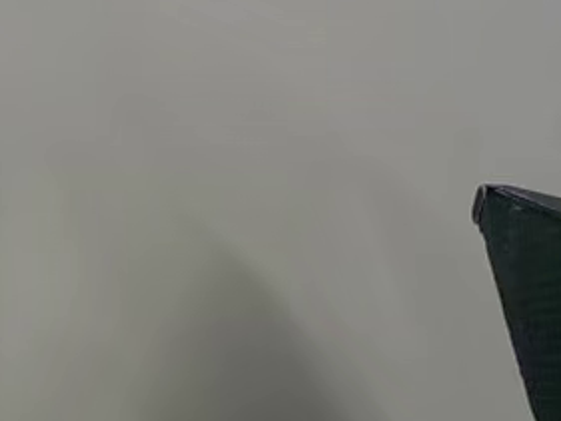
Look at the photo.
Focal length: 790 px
Operator: Along the viewing direction, how far away is point (x=252, y=300)? Answer in millimeters.
Robot: 146 mm
Operator: What's farther from the viewpoint: point (x=206, y=258) or point (x=556, y=250)?
Robot: point (x=206, y=258)
Operator: Check whether the distance from the camera to point (x=178, y=310) is below 260 mm. Write 1 for yes and 0 for no.
Robot: 1
Operator: Compute the depth of point (x=134, y=342) in camera coordinates. Answer in millimeters.
Robot: 137 mm
Operator: distance camera point (x=374, y=370)
Answer in millimeters.
Robot: 136 mm
Operator: What's the z-distance of point (x=284, y=340) from the camera? Answer in millimeters.
Robot: 140 mm
